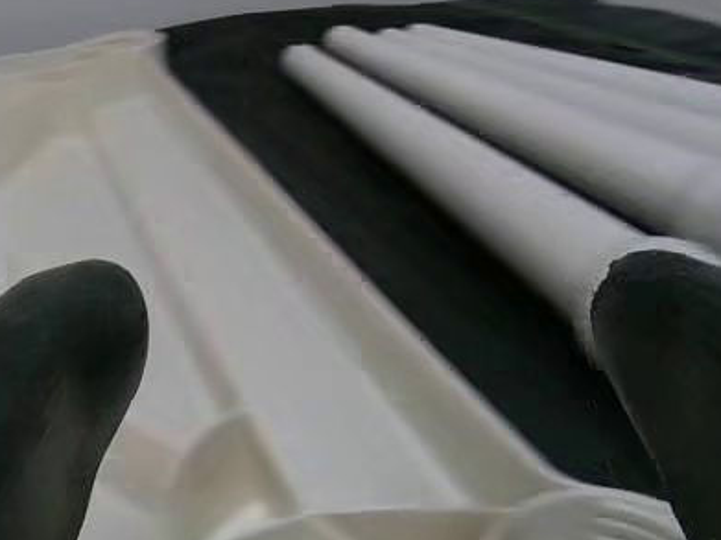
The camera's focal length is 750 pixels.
I want to know how far the spot at pixel (428, 417) is from the camera.
1) 120 millimetres 2) 190 millimetres
=> 2)
How far does the spot at pixel (314, 105) lie from the point of view of this shot?
1) 657 millimetres 2) 430 millimetres
=> 2)
Give the depth of the spot at pixel (266, 93) relative to the camera.
1) 448 millimetres 2) 209 millimetres
=> 1)
Is the spot at pixel (436, 172) less than 200 millimetres away from where the picture was taken?
1) Yes 2) No
=> 2)
Give the depth of the spot at pixel (699, 387) relative to the camera.
1) 18 millimetres 2) 80 millimetres 3) 38 millimetres 4) 169 millimetres
=> 2)
what's the real distance the spot at pixel (266, 93) to the spot at pixel (436, 172)
1) 727 millimetres 2) 174 millimetres 3) 451 millimetres 4) 280 millimetres
=> 2)
Distance of the spot at pixel (8, 474) from the lens?
1) 90 millimetres 2) 59 millimetres
=> 2)
Estimate depth: the spot at pixel (39, 316).
1) 118 millimetres 2) 76 millimetres
=> 2)
